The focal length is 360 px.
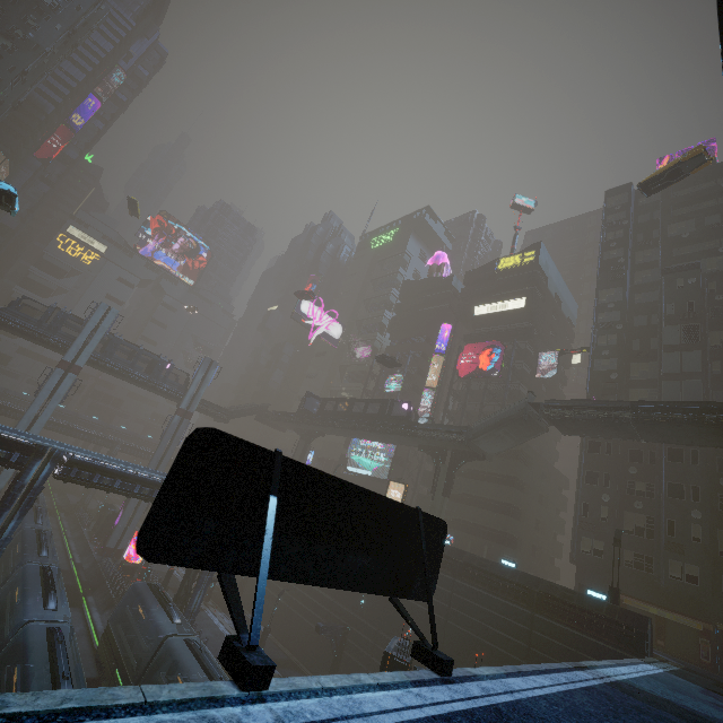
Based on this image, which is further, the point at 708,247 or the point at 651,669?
the point at 708,247

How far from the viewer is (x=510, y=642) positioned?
24109mm

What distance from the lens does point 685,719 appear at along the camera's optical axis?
10.2 metres

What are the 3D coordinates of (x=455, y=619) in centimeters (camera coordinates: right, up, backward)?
(703, -1924, -2694)

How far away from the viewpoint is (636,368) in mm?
37219

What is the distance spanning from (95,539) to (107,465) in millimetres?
28987

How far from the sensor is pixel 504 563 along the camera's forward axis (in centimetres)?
2838

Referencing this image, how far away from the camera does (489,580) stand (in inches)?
1076

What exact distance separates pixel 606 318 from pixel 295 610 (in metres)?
46.1

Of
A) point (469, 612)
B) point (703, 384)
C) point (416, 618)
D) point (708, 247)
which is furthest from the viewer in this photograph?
point (708, 247)

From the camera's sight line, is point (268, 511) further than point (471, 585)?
No

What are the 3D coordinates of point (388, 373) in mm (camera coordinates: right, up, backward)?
(4693, -2097, -63906)

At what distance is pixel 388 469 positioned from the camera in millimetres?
51531

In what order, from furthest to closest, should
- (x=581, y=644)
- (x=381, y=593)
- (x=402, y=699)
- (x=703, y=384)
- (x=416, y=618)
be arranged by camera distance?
(x=703, y=384) → (x=416, y=618) → (x=581, y=644) → (x=381, y=593) → (x=402, y=699)

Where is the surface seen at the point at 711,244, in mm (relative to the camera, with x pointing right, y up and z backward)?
(37569, 12564, -38844)

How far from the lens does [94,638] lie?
28422 mm

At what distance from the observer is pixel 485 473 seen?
43.3m

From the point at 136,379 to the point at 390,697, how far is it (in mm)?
51766

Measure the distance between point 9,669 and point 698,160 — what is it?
171 feet

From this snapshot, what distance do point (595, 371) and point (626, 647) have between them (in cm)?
2500

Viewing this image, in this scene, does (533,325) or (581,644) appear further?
(533,325)

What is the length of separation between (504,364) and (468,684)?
1782 inches

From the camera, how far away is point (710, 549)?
26.8 m
